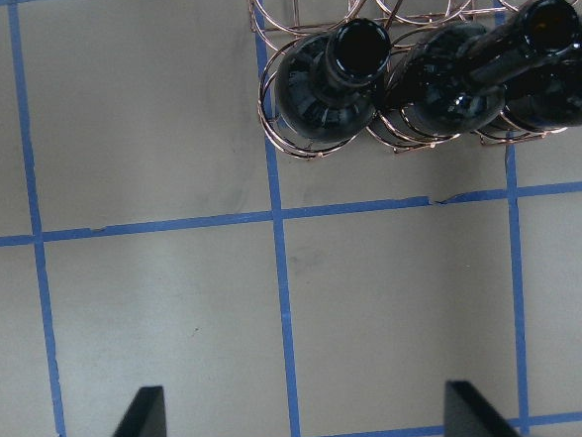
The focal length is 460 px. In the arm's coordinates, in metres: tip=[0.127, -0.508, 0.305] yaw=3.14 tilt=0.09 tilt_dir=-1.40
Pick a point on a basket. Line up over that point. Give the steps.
Basket: pixel (296, 149)
Spot straight below the gripper: (285, 279)
Error right in the image ~ 0.014 m
Error up in the image ~ 0.129 m
Image right, in the arm's axes = (cos(yaw), sin(yaw)) = (cos(3.14), sin(3.14)) = (-1.000, 0.002)
Image up, in the arm's axes = (-sin(yaw), cos(yaw)) = (-0.002, -1.000)
Move = error right * image right + error up * image up = 0.014 * (-1.000, 0.002) + 0.129 * (-0.002, -1.000) = (-0.014, -0.129) m
New position = tip + move = (0.127, -0.508) + (-0.014, -0.129) = (0.113, -0.637) m
Distance to move = sqrt((-0.014)**2 + (-0.129)**2) = 0.130 m
Lined up before moving (within 0.02 m)? 0.130 >= 0.02, so no
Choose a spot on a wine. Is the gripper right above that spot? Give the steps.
Wine: pixel (319, 90)
Spot straight below the gripper: (285, 279)
Error right in the image ~ 0.019 m
Error up in the image ~ 0.133 m
Image right, in the arm's axes = (cos(yaw), sin(yaw)) = (cos(3.14), sin(3.14)) = (-1.000, 0.002)
Image up, in the arm's axes = (-sin(yaw), cos(yaw)) = (-0.002, -1.000)
Move = error right * image right + error up * image up = 0.019 * (-1.000, 0.002) + 0.133 * (-0.002, -1.000) = (-0.019, -0.133) m
New position = tip + move = (0.127, -0.508) + (-0.019, -0.133) = (0.108, -0.641) m
Distance to move = sqrt((-0.019)**2 + (-0.133)**2) = 0.134 m
Lined up (within 0.02 m)? 0.134 >= 0.02, so no
